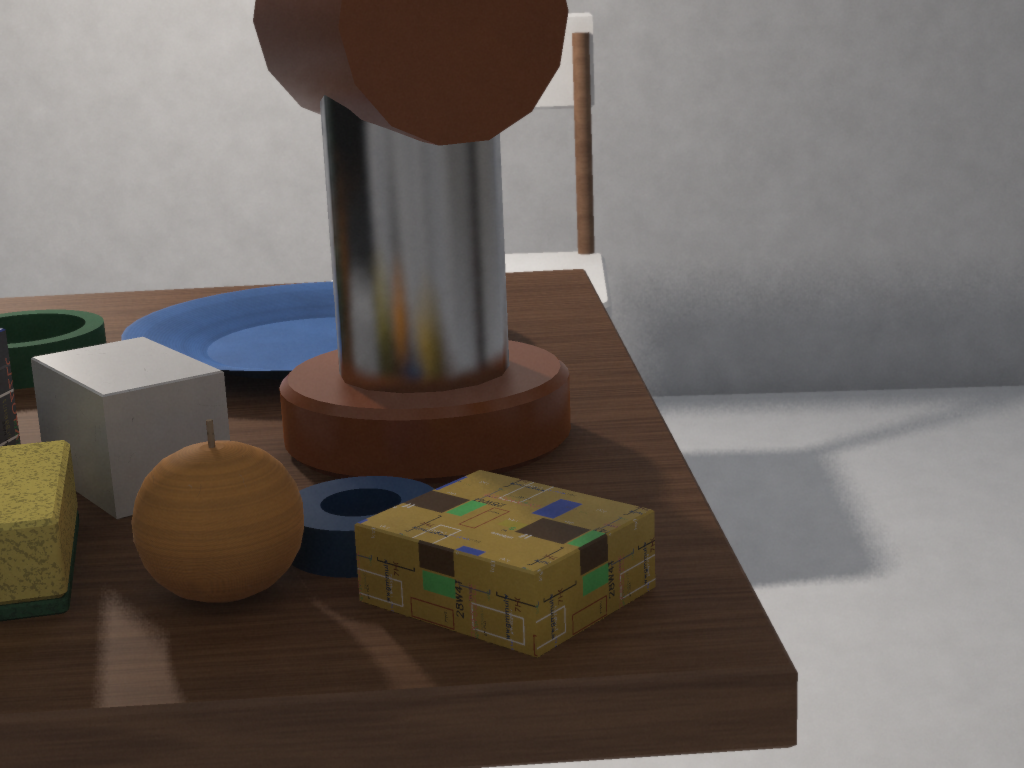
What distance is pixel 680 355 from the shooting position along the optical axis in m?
3.327

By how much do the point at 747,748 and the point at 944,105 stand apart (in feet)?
9.422

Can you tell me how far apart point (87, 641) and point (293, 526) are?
81 mm

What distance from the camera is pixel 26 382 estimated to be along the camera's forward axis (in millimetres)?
860

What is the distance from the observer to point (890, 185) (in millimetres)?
3214

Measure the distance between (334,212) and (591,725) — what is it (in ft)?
0.957

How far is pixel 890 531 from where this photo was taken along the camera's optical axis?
254.2 centimetres

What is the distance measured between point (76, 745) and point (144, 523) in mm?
86

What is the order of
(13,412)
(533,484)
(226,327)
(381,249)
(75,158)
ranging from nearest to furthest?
(533,484) → (381,249) → (13,412) → (226,327) → (75,158)

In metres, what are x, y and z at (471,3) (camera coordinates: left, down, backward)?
(0.017, -0.159, -0.640)

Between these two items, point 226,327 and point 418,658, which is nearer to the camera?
point 418,658

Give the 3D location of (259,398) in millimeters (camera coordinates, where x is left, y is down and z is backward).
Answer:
(136, 8, -823)

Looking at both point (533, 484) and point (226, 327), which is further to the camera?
point (226, 327)

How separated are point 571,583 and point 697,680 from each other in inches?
2.11

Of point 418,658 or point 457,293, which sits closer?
point 418,658

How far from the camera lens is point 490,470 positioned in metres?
0.681

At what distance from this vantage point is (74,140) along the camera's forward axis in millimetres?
3234

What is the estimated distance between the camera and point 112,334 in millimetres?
979

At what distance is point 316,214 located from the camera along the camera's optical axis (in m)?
3.264

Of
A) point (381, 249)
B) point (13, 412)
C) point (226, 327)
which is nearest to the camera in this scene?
point (381, 249)

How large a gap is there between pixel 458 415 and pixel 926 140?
2.718 meters

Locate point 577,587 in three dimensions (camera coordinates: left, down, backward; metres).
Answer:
(-0.022, 0.069, -0.519)

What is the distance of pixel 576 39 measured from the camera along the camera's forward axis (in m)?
2.455
